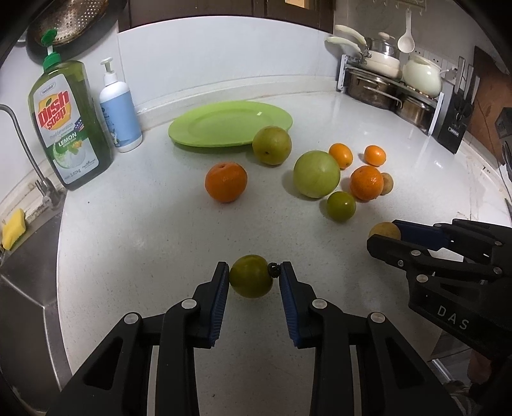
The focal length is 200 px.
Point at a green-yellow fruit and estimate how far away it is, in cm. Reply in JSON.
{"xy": [249, 277], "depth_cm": 10.8}
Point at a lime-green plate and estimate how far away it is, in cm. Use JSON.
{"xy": [228, 123], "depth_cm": 33.6}
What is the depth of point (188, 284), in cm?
14.5
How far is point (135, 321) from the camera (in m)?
0.061
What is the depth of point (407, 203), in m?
0.204
